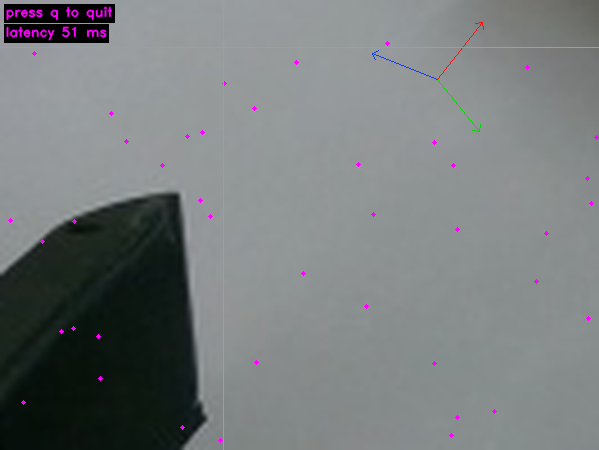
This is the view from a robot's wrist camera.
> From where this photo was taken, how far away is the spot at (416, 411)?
It's about 0.211 m away.
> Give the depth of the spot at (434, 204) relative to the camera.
0.250 m.
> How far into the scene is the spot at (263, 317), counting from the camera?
Maybe 0.236 m.
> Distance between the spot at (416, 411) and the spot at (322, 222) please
It comes to 0.061 m.
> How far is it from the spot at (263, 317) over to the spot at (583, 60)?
About 0.122 m apart.
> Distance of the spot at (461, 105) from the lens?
It's 0.272 m away.
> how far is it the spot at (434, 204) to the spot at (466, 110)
Best guess: 0.037 m.
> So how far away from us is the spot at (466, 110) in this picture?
I'd say 0.271 m.
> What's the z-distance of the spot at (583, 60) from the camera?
It's roughly 0.276 m from the lens.
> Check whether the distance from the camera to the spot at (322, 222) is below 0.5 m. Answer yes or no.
Yes
